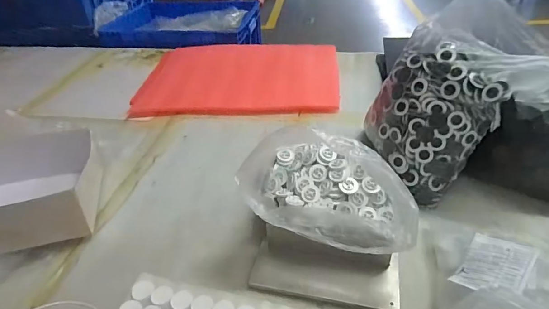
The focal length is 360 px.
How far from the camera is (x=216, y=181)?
27.27 inches

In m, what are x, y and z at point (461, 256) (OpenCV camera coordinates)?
(0.248, 0.135, 0.479)

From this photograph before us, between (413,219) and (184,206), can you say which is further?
(184,206)

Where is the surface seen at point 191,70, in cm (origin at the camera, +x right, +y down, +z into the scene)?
(-23.9, -23.9, 103.3)

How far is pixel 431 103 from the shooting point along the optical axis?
55.0 cm

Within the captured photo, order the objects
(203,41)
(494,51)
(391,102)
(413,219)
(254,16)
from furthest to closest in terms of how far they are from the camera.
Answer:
(254,16) > (203,41) > (391,102) > (494,51) > (413,219)

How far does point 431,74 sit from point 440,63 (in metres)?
0.021

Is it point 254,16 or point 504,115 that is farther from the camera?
point 254,16

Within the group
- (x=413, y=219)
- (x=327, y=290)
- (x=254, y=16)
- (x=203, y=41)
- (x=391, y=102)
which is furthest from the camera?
(x=254, y=16)

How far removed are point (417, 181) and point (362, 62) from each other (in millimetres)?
590

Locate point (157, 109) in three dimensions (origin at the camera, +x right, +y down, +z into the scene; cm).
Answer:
(-28.9, -11.1, 89.2)

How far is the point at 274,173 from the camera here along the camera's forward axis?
554mm

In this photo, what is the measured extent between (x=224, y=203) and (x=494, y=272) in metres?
0.415

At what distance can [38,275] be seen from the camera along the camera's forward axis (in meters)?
0.523

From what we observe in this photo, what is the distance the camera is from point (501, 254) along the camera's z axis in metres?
0.440

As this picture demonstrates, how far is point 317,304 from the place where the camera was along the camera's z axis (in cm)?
46.8

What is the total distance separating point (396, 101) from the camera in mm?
598

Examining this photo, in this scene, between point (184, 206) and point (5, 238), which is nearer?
point (5, 238)

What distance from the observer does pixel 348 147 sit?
43.8 cm

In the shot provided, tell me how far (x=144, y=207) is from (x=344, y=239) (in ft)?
1.215

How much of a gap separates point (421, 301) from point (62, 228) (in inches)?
20.38

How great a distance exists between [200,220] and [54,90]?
26.97 inches

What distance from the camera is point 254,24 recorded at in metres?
1.369
